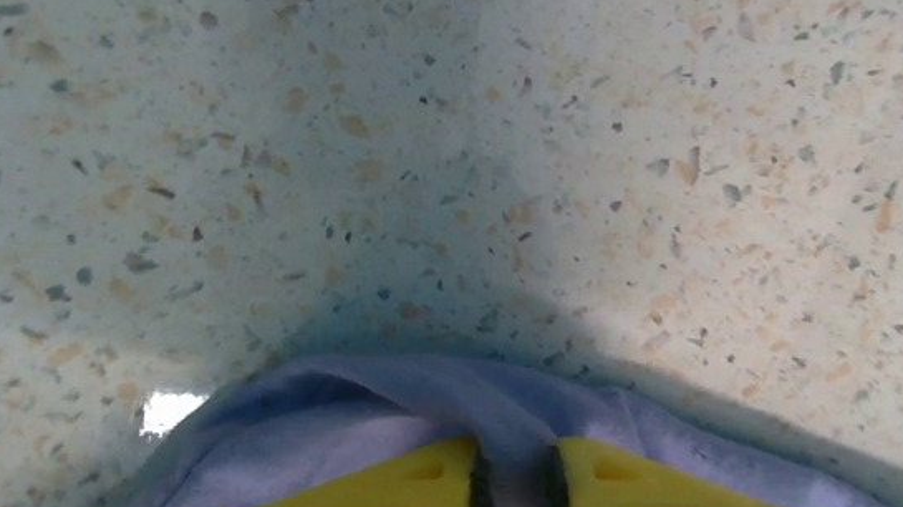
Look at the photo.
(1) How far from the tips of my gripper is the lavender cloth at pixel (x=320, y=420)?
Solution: Around 1.2 in to the lavender cloth.
